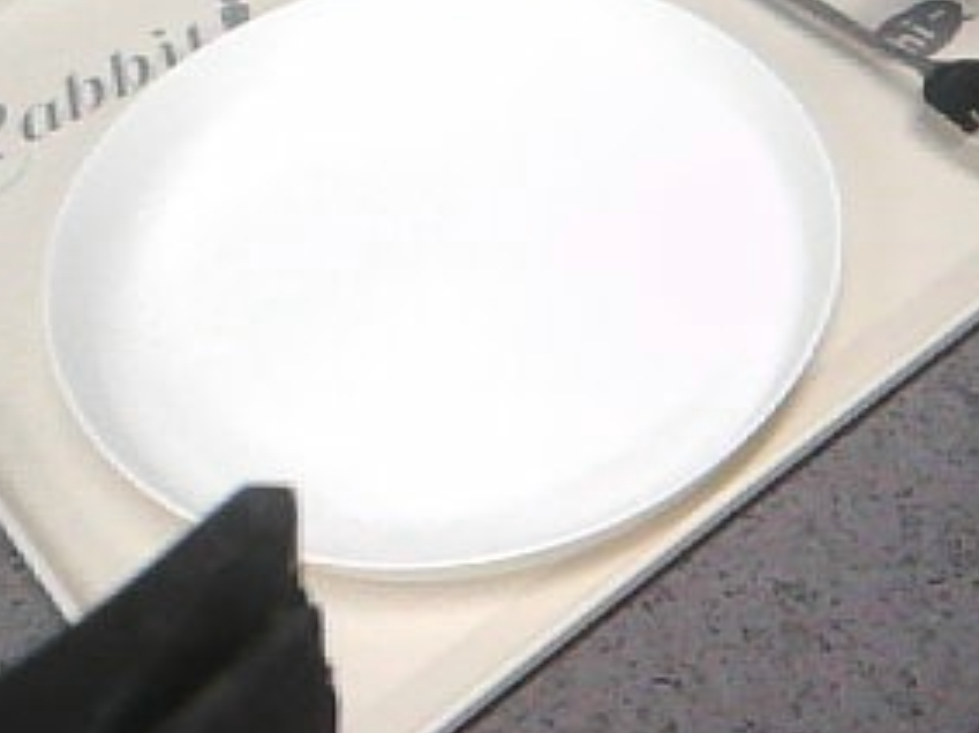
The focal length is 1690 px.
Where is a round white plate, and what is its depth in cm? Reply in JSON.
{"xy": [458, 254], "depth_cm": 41.1}
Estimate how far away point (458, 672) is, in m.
0.34
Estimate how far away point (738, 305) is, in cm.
39.6
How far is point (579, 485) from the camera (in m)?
0.36
